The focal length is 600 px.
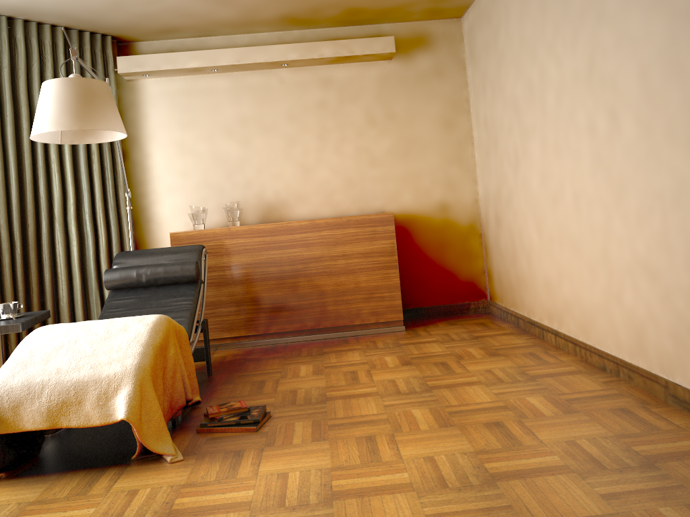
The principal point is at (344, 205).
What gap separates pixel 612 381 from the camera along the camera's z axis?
2.81 meters

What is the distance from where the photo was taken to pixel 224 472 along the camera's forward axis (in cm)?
216

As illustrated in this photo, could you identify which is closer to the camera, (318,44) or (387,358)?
(387,358)

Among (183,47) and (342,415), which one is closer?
(342,415)

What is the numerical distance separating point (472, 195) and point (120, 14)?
304 centimetres

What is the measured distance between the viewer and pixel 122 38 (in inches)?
187

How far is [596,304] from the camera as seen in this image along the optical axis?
9.94 ft

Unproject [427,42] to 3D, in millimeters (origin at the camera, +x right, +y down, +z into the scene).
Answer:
(691, -1360, 4983)

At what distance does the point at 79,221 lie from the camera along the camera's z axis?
4.40 m

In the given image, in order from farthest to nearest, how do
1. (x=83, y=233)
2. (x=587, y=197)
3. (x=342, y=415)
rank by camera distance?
1. (x=83, y=233)
2. (x=587, y=197)
3. (x=342, y=415)

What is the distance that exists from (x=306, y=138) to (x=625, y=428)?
3.31 metres

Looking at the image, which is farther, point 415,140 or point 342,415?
point 415,140

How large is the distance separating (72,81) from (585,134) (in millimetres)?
2532

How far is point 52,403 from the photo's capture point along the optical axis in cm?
227

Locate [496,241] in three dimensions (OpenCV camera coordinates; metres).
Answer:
(1.17, 0.28, 4.60)

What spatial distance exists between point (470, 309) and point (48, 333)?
330 cm

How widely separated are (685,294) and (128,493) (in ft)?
7.12

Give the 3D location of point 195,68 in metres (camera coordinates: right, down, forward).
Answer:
(-1.17, -1.07, 4.67)

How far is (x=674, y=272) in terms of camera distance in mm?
2342

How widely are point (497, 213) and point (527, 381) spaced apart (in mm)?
1800

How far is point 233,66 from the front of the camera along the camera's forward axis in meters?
4.73

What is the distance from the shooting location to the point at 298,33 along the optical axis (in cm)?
493

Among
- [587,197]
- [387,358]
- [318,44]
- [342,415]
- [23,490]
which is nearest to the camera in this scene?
[23,490]
